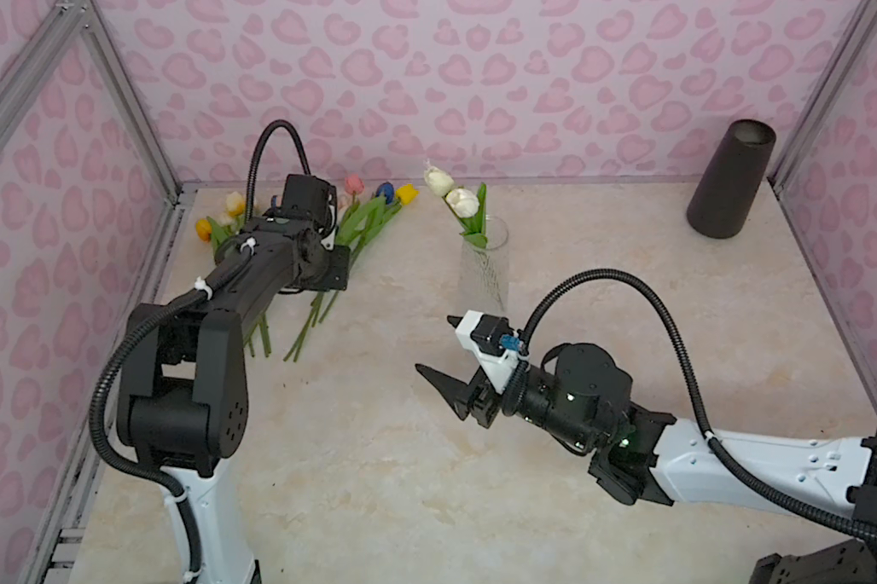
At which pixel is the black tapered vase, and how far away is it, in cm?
(727, 189), 107.9 cm
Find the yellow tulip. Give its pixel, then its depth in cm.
(403, 197), 117.7 cm
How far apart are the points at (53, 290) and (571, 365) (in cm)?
75.1
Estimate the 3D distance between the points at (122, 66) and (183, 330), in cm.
67.0
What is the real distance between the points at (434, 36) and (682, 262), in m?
0.577
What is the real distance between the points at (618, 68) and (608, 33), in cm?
7.5
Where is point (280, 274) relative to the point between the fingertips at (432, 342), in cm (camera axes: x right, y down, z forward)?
-16.2, -8.3, -5.9
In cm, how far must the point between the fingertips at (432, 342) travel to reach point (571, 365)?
19.5
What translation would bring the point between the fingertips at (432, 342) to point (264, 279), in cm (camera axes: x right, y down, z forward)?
-16.8, -8.0, -9.7
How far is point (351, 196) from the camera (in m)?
1.129
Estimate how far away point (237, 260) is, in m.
0.645
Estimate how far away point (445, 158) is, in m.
1.231
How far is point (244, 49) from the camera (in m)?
1.036
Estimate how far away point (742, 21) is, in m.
1.016
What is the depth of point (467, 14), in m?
0.998
